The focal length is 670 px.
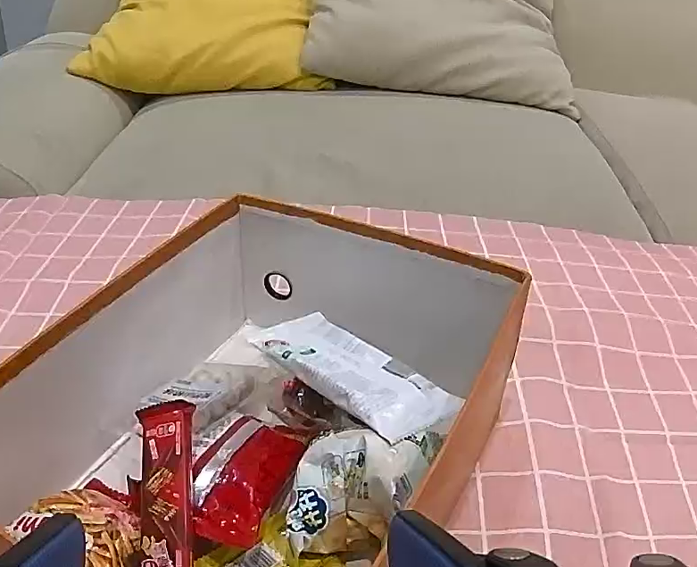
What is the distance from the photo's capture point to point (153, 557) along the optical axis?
29.6cm

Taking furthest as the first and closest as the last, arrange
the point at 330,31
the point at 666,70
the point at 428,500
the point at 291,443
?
1. the point at 666,70
2. the point at 330,31
3. the point at 291,443
4. the point at 428,500

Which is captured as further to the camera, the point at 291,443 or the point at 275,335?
the point at 275,335

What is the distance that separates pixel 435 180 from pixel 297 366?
1.447 feet

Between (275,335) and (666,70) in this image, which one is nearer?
(275,335)

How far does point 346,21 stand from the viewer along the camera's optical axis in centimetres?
97.2

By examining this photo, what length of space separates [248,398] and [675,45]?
123.3cm

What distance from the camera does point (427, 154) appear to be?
0.831 metres

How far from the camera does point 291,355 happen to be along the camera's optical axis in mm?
407

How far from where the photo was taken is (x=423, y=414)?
0.354m

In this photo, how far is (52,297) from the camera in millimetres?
544

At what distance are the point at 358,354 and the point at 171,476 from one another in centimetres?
13.9

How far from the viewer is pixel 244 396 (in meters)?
0.417

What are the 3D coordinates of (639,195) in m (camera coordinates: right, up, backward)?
(0.388, 0.123, -0.822)

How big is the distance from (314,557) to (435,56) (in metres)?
0.828

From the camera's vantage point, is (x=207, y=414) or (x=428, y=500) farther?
(x=207, y=414)

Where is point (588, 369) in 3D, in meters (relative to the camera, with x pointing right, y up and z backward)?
(0.191, -0.062, -0.501)

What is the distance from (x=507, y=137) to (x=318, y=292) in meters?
0.525

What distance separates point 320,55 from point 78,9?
56.9cm

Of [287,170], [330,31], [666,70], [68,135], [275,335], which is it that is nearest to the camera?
[275,335]

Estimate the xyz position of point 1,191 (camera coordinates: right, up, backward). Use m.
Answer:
(-0.420, 0.124, -0.738)

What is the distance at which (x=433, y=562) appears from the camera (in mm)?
112

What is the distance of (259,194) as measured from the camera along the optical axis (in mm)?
736
